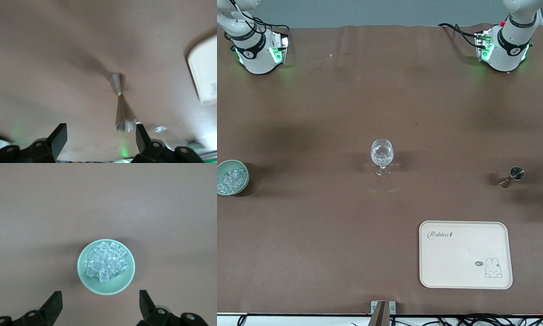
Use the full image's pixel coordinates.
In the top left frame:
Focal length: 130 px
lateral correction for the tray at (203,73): right
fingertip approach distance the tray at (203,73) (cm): 17.2
